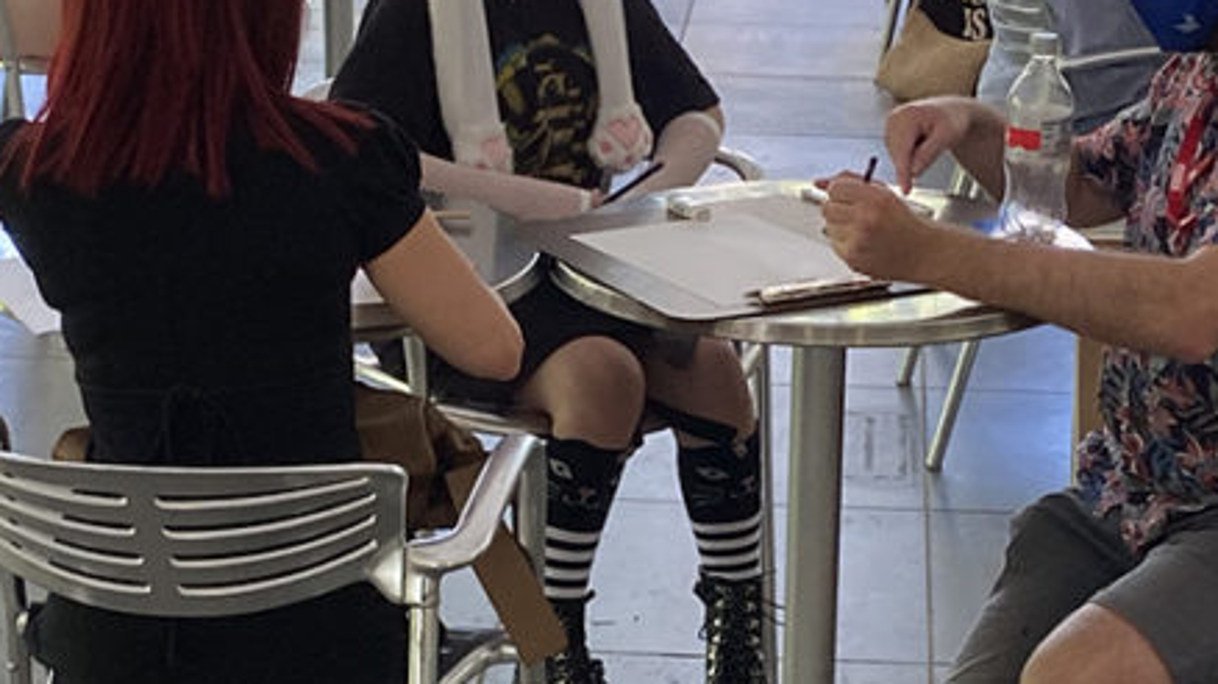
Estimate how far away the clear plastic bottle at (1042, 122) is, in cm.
337.4
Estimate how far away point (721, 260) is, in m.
3.13
